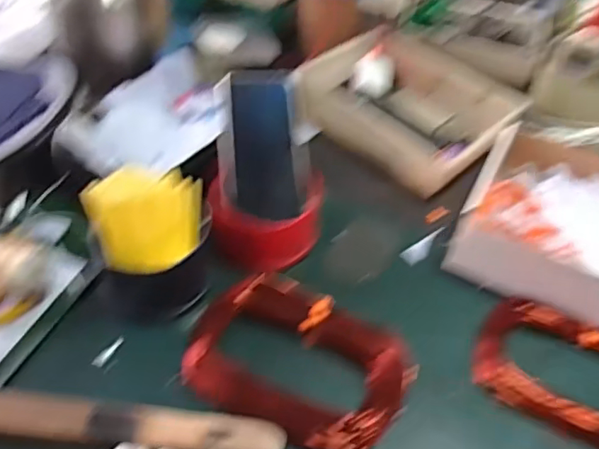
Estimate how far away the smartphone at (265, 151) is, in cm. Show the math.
Opposite edges: (263, 82), (268, 219)
Physical size across the line of sight ≈ 13.7 cm
Size in pixels = sqrt((268 - 263)^2 + (219 - 82)^2) = 137 px
Focal length ≈ 550 px
Depth = focal length * physical size / size in pixels = 550 * 13.7 / 137 = 55.0 cm
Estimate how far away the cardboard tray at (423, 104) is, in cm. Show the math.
Opposite edges: (320, 54), (479, 157)
Physical size across the line of sight ≈ 25.1 cm
Size in pixels = sqrt((479 - 320)^2 + (157 - 54)^2) = 189 px
Depth = focal length * physical size / size in pixels = 550 * 25.1 / 189 = 73.0 cm
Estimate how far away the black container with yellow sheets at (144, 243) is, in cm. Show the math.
Opposite edges: (143, 167), (143, 322)
Physical size across the line of sight ≈ 14.0 cm
Size in pixels = 322 - 167 = 155 px
Depth = focal length * physical size / size in pixels = 550 * 14.0 / 155 = 49.7 cm
